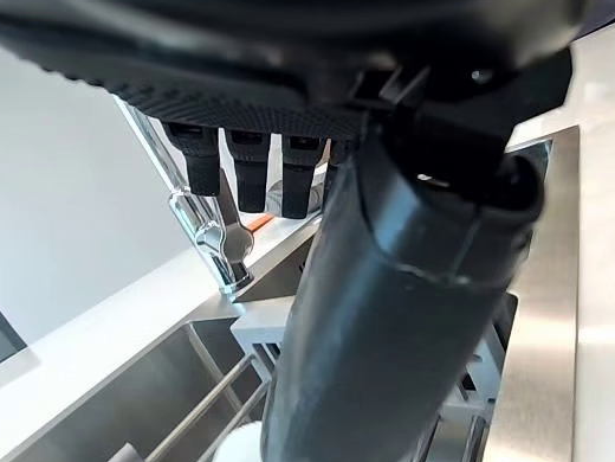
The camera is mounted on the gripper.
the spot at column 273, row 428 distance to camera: 8.4 centimetres
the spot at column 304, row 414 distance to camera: 7.5 centimetres
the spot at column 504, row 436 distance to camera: 14.2 centimetres
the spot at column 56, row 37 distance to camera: 5.3 centimetres
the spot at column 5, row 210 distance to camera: 167.4 centimetres
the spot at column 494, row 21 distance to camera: 4.5 centimetres
